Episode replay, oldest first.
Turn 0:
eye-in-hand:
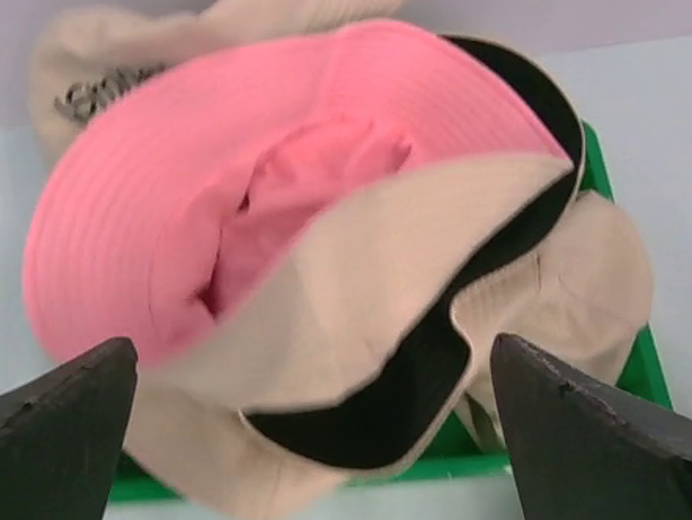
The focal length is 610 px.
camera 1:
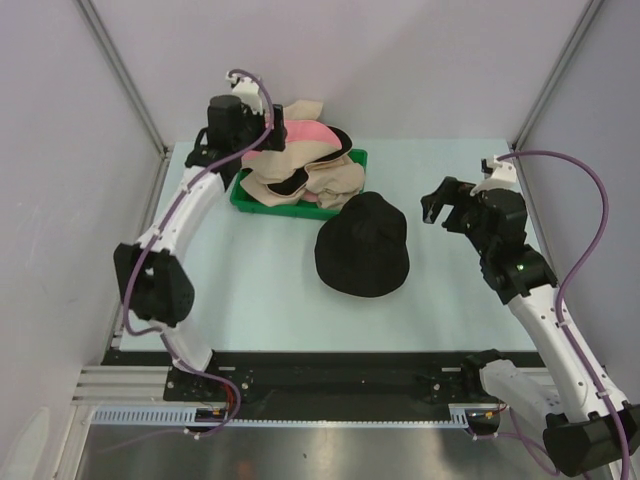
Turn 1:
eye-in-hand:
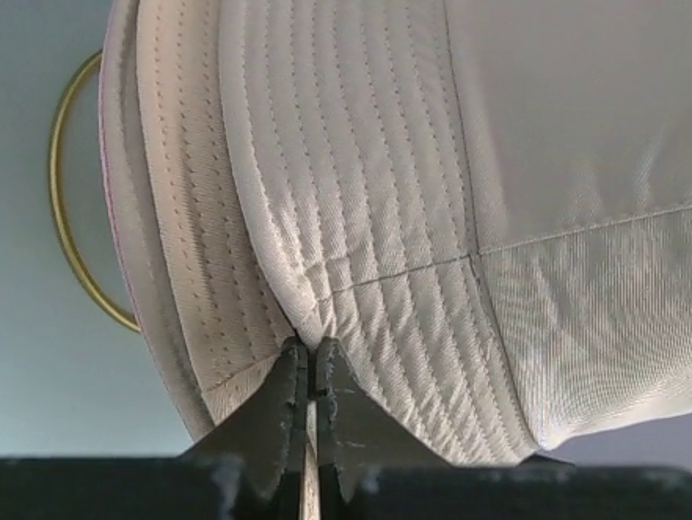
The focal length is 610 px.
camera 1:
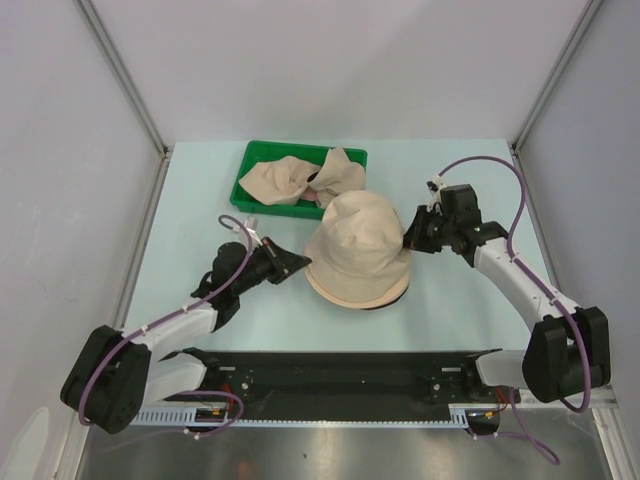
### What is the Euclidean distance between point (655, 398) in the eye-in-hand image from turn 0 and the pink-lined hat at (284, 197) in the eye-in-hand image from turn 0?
About 260 millimetres, straight-line.

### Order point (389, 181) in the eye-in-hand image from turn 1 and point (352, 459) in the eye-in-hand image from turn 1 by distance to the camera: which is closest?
Point (352, 459) in the eye-in-hand image from turn 1, by the look of it.

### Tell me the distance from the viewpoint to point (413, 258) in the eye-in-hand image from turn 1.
About 147 millimetres.

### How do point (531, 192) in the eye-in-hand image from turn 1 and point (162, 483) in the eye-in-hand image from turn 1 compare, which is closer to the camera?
Point (162, 483) in the eye-in-hand image from turn 1 is the nearer one.

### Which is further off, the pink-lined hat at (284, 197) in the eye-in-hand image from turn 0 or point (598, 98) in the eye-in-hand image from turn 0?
Point (598, 98) in the eye-in-hand image from turn 0 is more distant.

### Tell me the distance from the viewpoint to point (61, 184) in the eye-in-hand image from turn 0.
Roughly 298 millimetres from the viewpoint.

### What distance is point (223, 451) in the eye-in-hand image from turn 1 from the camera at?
I'd estimate 81 millimetres.

